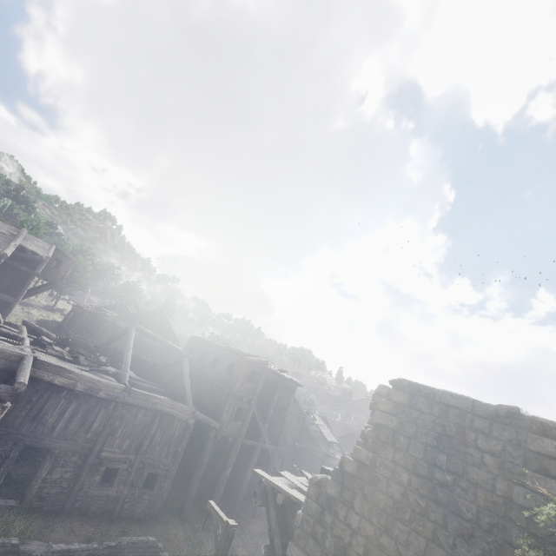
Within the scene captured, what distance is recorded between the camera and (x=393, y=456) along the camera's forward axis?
8.33 m

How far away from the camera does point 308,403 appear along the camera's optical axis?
167 ft

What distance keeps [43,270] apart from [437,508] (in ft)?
112

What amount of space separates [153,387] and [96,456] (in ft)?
16.0

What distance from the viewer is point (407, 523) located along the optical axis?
293 inches

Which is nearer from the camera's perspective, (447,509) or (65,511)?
(447,509)

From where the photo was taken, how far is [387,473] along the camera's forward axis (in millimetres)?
8203

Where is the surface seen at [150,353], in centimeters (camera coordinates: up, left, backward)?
(-857, 1451, -3170)

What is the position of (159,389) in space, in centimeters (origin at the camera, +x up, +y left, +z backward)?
(-748, 794, -1862)

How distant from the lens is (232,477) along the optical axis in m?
23.0

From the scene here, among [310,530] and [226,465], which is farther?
[226,465]

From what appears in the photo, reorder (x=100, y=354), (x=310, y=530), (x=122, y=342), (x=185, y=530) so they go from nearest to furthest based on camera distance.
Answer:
(x=310, y=530)
(x=185, y=530)
(x=100, y=354)
(x=122, y=342)

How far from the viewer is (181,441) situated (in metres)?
17.2

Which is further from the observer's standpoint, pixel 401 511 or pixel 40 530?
pixel 40 530

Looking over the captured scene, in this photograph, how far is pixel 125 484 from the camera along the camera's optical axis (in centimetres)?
1491

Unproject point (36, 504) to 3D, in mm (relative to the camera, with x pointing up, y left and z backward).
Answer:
(-10106, 10765, -12414)

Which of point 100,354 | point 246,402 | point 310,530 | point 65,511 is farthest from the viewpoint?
point 246,402

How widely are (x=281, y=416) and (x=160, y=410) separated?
46.6ft

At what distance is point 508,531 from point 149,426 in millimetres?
16082

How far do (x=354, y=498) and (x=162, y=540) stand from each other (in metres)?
12.6

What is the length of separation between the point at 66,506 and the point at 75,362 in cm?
667

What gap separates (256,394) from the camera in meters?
21.8

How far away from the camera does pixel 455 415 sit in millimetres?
7996
